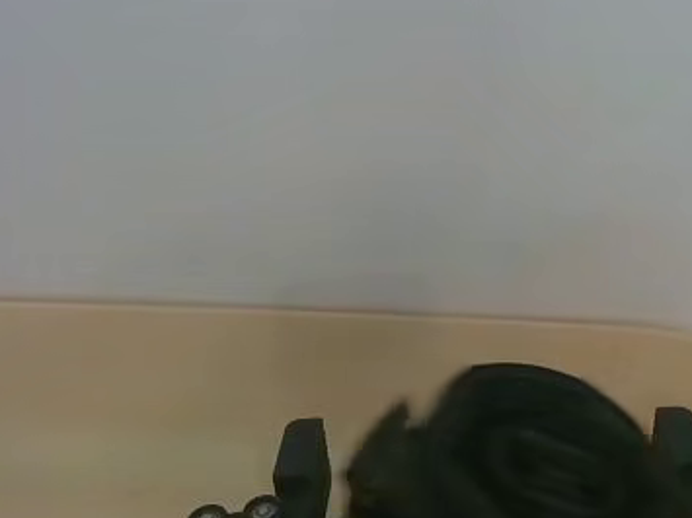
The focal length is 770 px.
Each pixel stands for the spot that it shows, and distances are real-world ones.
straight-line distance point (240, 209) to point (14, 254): 0.079 m
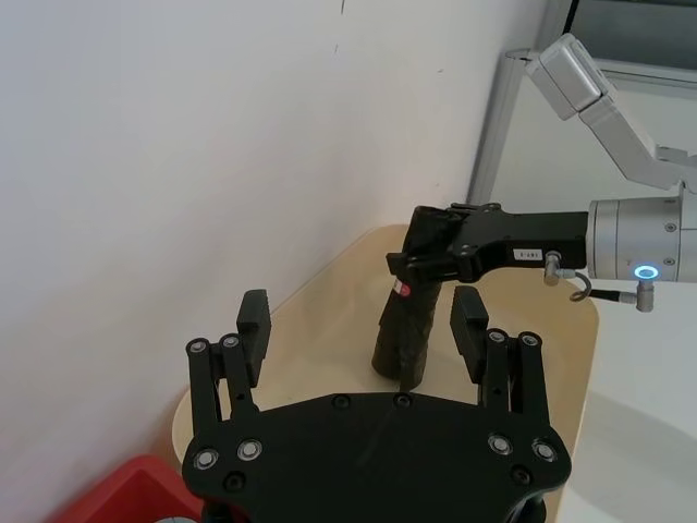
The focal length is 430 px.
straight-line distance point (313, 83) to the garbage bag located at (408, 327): 0.225 m
